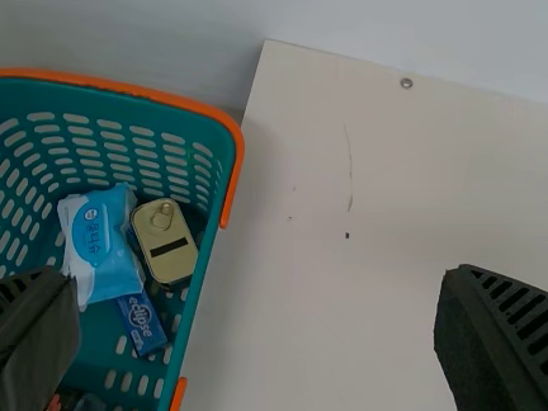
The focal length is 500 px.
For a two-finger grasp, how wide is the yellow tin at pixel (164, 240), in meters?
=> 0.056 meters.
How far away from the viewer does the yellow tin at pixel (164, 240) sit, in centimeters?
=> 56.0 centimeters.
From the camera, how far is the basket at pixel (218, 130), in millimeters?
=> 467 millimeters.
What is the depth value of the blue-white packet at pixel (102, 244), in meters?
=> 0.539 meters.
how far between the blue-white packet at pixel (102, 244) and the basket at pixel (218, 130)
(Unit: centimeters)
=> 19.0 centimeters.
